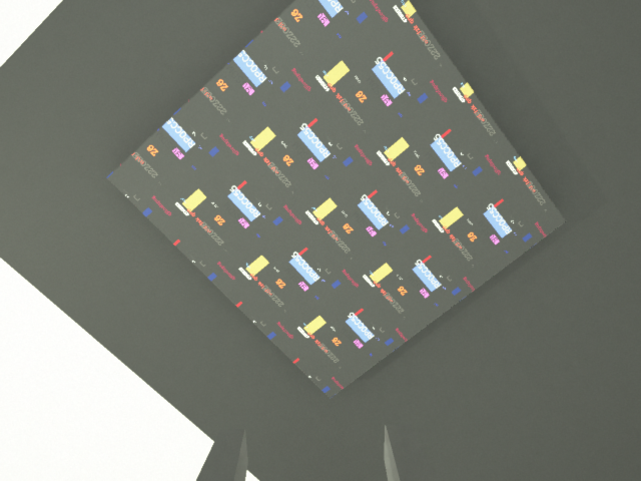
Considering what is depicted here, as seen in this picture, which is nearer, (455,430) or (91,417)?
(455,430)

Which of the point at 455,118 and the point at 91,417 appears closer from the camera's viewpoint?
the point at 455,118

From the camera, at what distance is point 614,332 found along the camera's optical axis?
42.0 cm

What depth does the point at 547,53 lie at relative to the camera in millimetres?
349

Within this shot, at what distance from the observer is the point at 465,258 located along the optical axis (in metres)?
0.37

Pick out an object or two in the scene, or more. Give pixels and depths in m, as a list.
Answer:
- box (340, 184): 0.350 m

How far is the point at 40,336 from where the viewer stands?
112.5 cm

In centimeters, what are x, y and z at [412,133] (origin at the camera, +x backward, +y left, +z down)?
(-34.1, -6.3, -7.4)

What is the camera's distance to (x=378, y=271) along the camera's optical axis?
0.37 metres

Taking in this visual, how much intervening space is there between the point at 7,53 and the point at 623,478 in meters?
1.16

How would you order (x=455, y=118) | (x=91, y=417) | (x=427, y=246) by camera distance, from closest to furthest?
(x=455, y=118) → (x=427, y=246) → (x=91, y=417)

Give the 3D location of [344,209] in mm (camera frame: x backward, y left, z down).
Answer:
(-356, -17, -22)

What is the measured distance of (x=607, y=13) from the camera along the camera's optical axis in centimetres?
34.3

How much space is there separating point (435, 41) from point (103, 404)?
1.17 meters

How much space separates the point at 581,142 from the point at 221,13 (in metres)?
0.28

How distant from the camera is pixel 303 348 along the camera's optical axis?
1.275 feet

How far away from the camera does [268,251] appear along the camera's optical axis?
0.36 m

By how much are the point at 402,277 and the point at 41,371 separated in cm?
109.0
